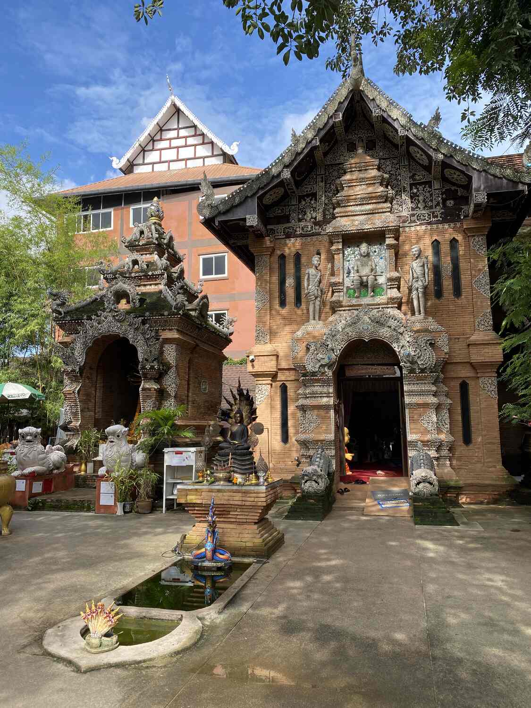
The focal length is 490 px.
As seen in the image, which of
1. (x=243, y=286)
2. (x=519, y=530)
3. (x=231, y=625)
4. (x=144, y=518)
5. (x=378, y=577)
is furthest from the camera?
(x=243, y=286)

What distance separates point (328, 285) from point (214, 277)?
45.5 feet

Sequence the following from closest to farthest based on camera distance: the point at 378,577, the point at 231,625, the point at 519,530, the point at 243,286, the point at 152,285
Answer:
the point at 231,625 < the point at 378,577 < the point at 519,530 < the point at 152,285 < the point at 243,286

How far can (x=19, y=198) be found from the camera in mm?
17344

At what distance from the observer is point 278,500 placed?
37.3 ft

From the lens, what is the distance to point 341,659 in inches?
147

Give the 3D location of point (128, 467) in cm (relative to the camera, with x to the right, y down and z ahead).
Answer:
(-296, 246, 1065)

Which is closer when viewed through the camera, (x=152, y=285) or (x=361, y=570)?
(x=361, y=570)

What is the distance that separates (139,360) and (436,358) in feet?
24.5

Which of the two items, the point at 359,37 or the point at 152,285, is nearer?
the point at 359,37

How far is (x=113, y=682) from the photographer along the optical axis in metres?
3.40

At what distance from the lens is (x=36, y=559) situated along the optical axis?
6.64 meters

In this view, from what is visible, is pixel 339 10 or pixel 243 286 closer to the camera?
pixel 339 10

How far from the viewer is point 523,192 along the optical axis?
10.9 metres

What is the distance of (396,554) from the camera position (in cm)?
678

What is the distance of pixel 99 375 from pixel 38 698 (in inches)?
472

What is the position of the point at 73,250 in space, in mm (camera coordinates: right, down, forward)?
(-7151, -3866, 18422)

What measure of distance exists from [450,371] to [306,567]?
6.96 m

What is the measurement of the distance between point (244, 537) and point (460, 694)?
3.82 metres

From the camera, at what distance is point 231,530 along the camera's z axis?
6852 millimetres

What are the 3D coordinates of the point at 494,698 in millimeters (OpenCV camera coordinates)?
(1501, 2257, 3236)

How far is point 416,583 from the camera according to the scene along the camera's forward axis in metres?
5.55

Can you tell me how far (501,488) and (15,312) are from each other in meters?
15.7
